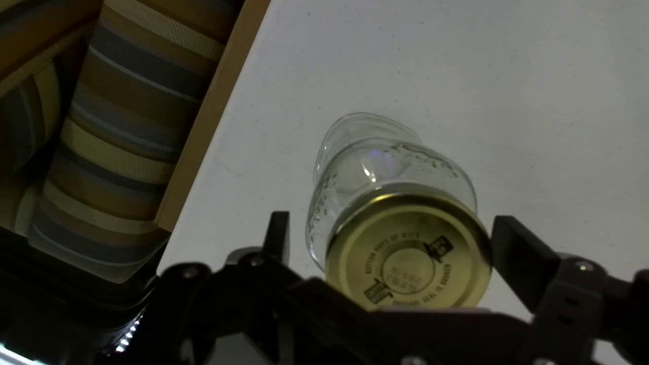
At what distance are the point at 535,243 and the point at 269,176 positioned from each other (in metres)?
0.23

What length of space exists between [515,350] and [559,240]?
0.990 feet

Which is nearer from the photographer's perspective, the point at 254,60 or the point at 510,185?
the point at 254,60

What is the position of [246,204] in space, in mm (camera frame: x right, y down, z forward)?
(-69, 18, 329)

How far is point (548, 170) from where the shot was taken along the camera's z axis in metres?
0.32

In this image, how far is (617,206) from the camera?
0.32m

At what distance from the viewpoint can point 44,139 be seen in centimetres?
37.3

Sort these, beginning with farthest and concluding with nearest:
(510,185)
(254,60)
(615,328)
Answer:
(510,185) → (254,60) → (615,328)

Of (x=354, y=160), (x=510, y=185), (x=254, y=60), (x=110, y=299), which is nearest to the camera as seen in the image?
(x=354, y=160)

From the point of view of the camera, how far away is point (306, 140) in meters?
0.31

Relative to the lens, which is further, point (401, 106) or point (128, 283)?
point (128, 283)

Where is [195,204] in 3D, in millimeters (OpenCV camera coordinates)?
(-115, 17, 329)

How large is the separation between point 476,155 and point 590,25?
124 mm

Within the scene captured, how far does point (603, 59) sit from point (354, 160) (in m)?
0.24

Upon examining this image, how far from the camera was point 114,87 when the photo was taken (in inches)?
13.60

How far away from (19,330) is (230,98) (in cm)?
60.2

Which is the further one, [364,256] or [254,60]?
[254,60]

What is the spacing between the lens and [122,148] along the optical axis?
360mm

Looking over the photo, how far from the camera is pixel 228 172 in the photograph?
32.0cm

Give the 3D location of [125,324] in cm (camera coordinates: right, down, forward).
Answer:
(-34.1, 23.9, 63.7)

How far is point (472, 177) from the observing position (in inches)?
12.53

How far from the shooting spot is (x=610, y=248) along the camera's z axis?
13.17 inches

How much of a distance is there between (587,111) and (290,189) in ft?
0.82
